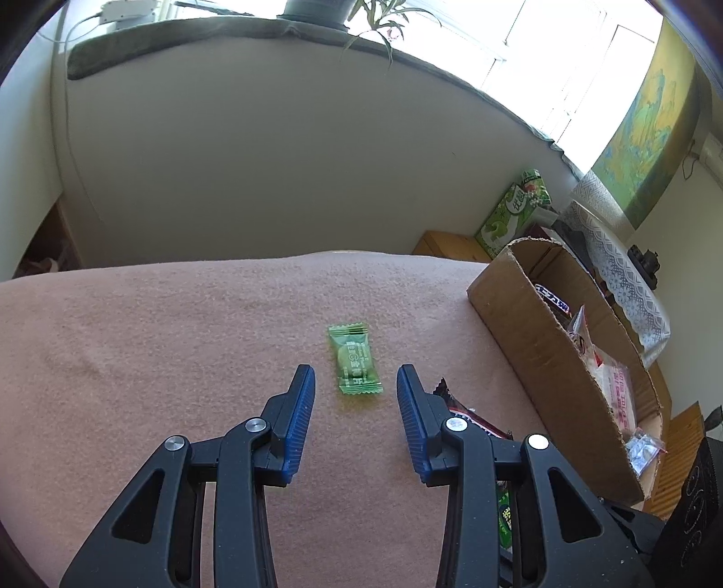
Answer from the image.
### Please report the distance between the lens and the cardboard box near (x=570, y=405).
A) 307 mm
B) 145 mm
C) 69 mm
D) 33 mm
B)

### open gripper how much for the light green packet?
21 mm

